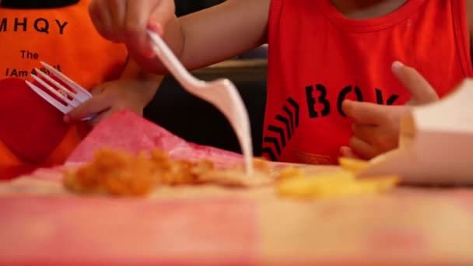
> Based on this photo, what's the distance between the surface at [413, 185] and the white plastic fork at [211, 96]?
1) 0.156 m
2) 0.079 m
1
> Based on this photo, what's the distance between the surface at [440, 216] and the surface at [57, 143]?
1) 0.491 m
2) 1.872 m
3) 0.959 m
1
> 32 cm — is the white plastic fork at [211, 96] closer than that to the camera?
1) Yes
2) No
2
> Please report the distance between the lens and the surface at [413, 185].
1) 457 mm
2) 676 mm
2
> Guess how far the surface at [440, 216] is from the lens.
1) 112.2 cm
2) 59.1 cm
2
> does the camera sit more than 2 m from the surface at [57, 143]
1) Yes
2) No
2
